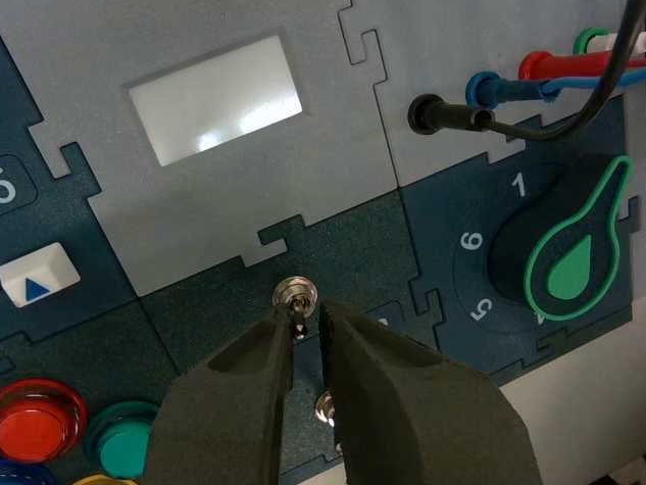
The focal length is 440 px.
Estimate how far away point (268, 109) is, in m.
0.141
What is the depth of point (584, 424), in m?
0.350
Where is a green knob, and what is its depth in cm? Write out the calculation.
Position in the image: (570, 263)
Edges: (546, 318), (565, 172)
Apparent size = sqrt((565 - 546)^2 + (318 - 172)^2) = 147 px
Physical size: about 5.7 cm
Depth = focal length * physical size / apparent size = 440 * 5.7 / 147 = 17.1 cm
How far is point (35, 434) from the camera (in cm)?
14.6
